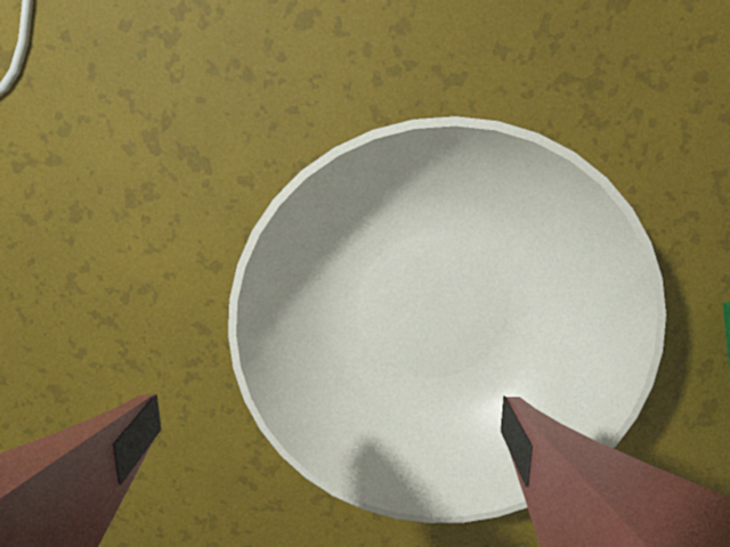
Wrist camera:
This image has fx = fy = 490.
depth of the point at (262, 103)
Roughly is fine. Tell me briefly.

I'd say 8 inches.

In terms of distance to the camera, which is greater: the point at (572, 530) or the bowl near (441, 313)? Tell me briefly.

The bowl near (441, 313) is the more distant one.

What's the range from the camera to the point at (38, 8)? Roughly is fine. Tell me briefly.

Somewhere near 8 inches.

